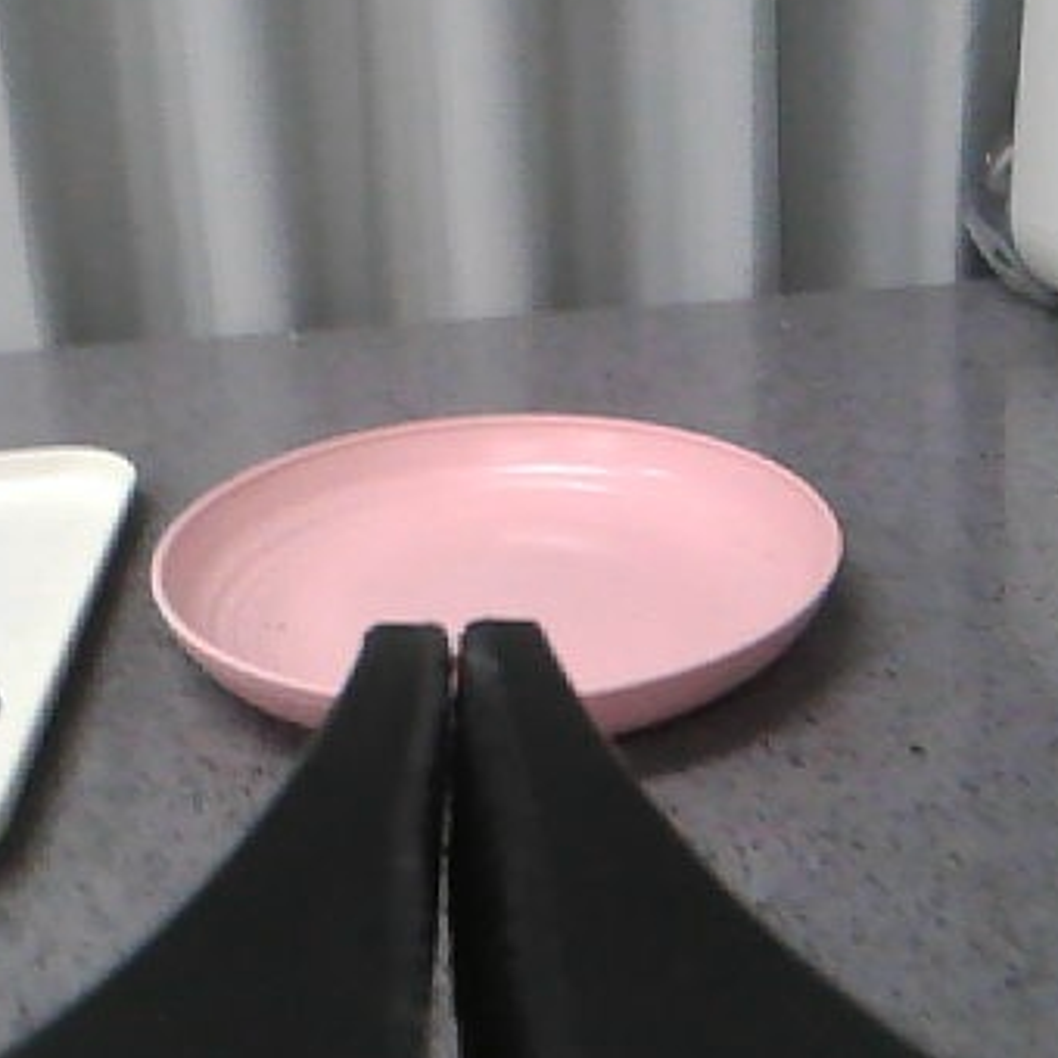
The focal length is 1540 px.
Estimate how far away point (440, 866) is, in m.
0.090
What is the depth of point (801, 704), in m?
0.405
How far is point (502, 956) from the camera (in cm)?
7.9
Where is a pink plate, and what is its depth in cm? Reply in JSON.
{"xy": [505, 539], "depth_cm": 50.1}
